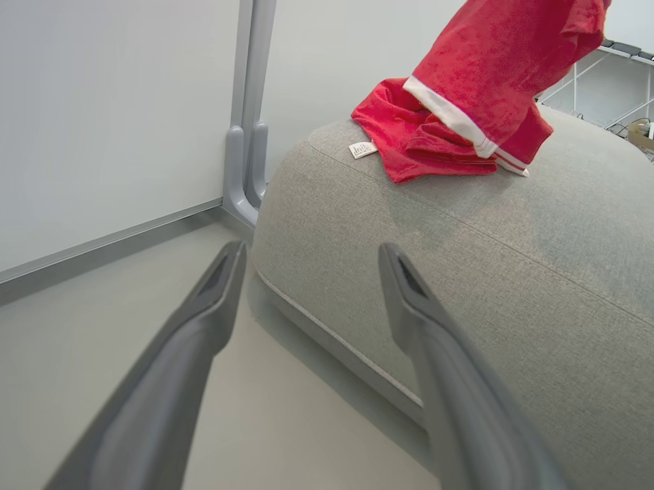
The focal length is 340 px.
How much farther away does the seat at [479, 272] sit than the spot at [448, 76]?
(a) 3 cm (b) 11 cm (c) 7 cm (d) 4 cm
(d)
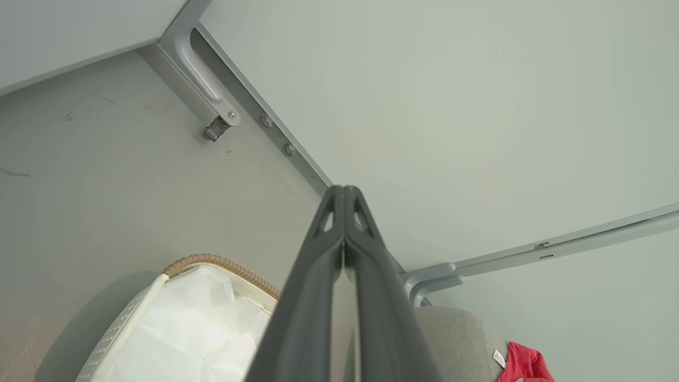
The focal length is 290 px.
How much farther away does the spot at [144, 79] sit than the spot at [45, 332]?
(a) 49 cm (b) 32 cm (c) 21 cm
(c)
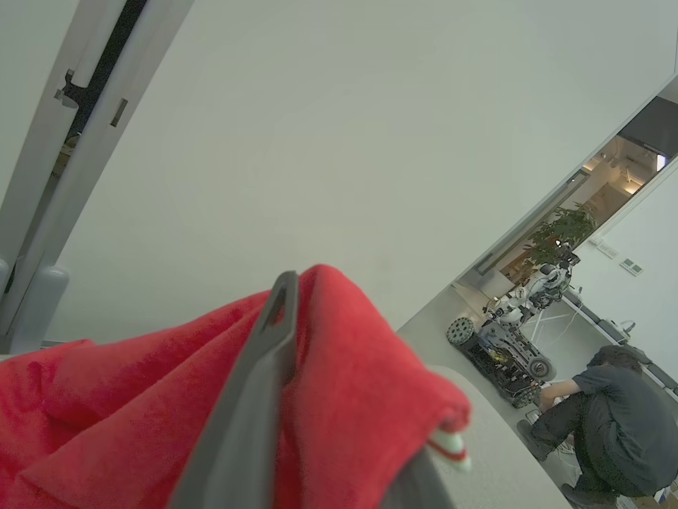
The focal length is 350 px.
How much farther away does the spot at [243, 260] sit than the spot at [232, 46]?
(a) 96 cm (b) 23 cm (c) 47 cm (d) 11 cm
(b)
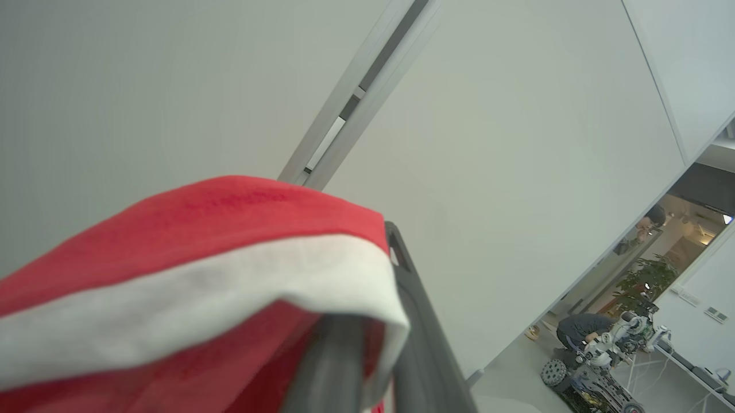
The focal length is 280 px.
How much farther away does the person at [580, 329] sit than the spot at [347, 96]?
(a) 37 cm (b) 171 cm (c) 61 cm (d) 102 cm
(b)
